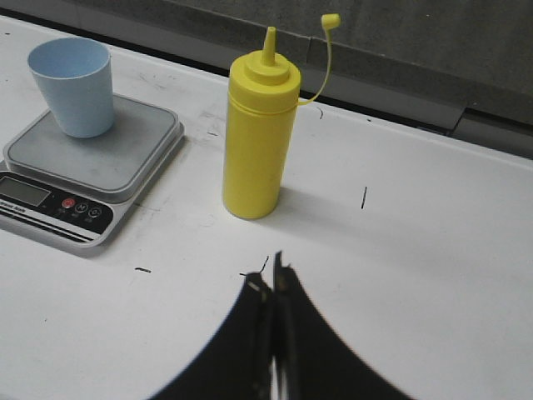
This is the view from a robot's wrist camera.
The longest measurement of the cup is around 4 in.
